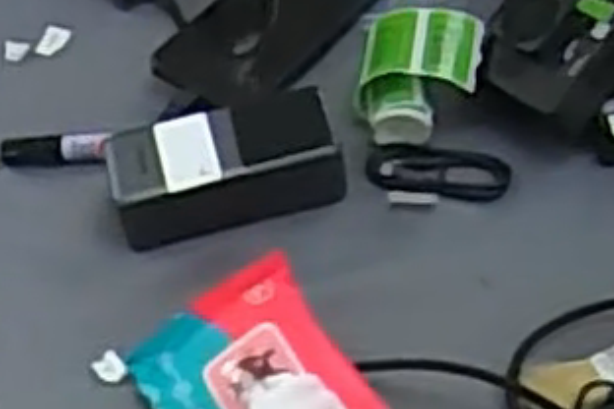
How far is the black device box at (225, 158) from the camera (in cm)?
75.0
